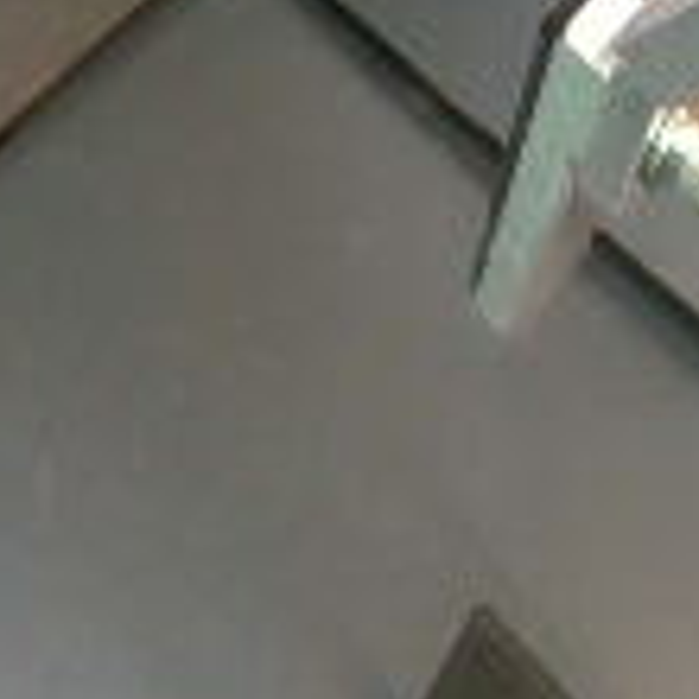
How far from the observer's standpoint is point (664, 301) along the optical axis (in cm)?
35.1

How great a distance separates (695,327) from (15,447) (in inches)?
8.81

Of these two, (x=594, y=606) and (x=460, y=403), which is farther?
(x=460, y=403)

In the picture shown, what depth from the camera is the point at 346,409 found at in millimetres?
321

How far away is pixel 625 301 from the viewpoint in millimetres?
349

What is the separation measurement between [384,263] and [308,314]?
0.031m

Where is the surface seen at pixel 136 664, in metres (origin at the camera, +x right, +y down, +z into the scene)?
(-0.060, 0.066, 0.282)

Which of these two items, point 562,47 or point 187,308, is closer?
point 562,47

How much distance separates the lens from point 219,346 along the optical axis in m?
0.325

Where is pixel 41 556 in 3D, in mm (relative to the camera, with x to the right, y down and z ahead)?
(-91, 46, 290)

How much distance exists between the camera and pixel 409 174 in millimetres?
362

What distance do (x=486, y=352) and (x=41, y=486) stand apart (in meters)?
0.146

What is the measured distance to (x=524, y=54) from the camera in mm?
356

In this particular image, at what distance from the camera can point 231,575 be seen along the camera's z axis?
0.295 m

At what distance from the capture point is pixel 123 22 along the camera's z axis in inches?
14.80

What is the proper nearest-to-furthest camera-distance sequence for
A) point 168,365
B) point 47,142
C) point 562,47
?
point 562,47 → point 168,365 → point 47,142

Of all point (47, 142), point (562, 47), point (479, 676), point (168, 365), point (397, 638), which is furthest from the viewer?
point (47, 142)

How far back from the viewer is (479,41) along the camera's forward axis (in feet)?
1.190

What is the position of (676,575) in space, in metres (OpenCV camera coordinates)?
(0.095, 0.049, 0.312)

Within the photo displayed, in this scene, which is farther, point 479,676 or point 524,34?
point 524,34

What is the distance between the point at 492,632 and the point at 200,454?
99 mm

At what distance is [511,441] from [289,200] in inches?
3.84

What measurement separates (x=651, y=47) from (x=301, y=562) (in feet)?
0.689
